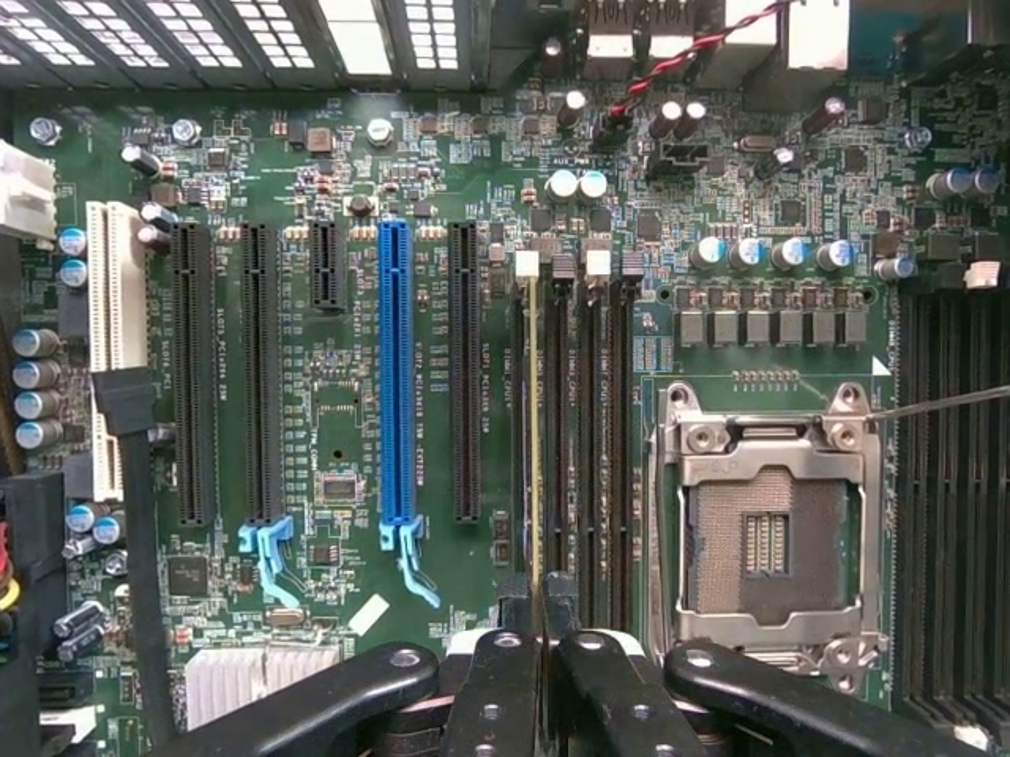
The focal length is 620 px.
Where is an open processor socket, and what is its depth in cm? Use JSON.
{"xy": [767, 521], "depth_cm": 19.7}
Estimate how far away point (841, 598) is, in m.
0.199
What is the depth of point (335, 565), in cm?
19.4
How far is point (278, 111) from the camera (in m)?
0.189
